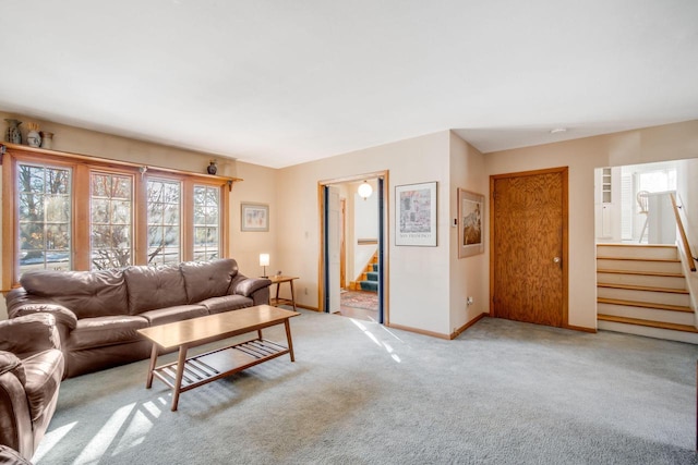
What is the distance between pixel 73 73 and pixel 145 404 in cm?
256

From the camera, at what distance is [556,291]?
4.20m

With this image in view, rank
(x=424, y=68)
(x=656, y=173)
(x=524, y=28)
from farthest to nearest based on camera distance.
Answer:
(x=656, y=173) > (x=424, y=68) > (x=524, y=28)

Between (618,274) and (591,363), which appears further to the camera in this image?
(618,274)

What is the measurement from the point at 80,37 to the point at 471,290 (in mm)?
4639

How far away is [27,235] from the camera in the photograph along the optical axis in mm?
3279

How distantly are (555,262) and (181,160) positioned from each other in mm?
5491

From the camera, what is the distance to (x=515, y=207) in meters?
4.54

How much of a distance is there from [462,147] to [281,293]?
3.82 m

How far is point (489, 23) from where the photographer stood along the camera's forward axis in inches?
70.5

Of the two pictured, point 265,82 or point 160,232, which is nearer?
point 265,82

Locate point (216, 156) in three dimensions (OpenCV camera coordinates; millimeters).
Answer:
(-2111, -1216, 4910)

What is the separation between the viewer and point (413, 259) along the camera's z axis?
3.98 meters

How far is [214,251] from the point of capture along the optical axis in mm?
4898

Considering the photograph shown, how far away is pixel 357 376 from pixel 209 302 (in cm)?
214

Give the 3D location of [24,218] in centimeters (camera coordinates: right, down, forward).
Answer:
(-343, -15, 326)

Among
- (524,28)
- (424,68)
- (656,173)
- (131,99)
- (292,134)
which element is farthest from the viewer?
(656,173)

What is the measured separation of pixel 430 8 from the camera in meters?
1.67

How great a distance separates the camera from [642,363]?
2.97m

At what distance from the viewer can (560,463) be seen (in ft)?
5.50

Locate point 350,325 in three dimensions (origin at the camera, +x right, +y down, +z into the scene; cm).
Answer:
(2, 129, 430)

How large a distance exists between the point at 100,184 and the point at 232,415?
3.34 metres
